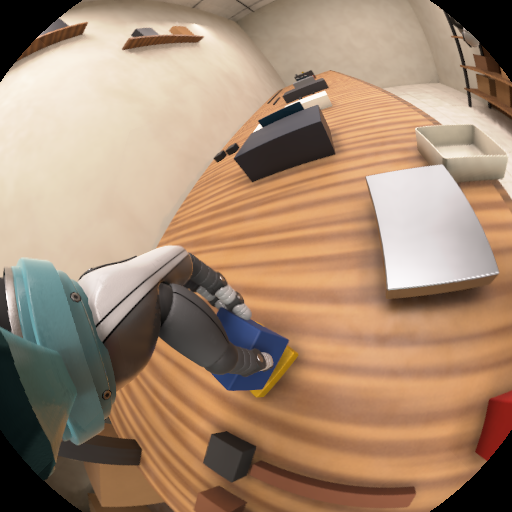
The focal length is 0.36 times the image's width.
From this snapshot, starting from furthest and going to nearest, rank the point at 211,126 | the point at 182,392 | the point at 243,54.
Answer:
the point at 243,54
the point at 211,126
the point at 182,392

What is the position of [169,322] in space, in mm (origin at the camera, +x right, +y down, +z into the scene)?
(-38, 29, 72)

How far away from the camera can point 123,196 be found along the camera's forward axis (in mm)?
613

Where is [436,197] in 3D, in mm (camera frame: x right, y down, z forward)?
(207, -67, 134)

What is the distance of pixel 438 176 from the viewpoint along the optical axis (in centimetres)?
14.0

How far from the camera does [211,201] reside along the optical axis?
591 millimetres

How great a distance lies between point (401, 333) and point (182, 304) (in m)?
0.197

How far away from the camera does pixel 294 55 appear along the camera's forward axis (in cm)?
236.6

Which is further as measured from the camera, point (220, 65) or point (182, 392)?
point (220, 65)

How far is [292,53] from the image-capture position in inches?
91.71

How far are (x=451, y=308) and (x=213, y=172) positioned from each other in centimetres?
92.5

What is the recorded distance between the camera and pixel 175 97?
81.0 centimetres

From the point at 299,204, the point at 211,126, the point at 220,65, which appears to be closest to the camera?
the point at 299,204

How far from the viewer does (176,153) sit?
2.759 feet

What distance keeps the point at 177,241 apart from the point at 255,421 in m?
0.544

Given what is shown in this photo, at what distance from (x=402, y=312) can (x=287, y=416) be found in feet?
0.547

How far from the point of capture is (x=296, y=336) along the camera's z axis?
20.4 cm

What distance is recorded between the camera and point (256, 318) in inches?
9.84

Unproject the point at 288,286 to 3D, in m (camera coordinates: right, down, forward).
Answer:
(0.044, 0.042, 0.250)

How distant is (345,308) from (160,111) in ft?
4.005

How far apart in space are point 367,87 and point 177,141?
3.514 ft

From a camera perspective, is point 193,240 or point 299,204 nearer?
point 299,204

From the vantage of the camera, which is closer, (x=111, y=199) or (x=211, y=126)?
(x=111, y=199)
